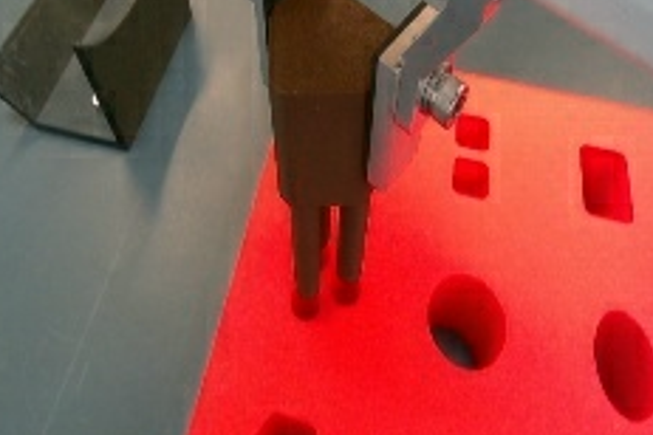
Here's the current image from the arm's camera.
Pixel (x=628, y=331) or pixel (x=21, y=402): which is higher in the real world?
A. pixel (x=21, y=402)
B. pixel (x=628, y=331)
B

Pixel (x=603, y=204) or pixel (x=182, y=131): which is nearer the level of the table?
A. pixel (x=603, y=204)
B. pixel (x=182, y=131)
B

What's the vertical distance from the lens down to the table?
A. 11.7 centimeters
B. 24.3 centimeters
B

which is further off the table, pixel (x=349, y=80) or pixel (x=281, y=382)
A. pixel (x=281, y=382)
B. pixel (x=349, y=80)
B

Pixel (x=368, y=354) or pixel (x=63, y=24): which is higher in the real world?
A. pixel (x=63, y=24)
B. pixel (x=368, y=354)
B

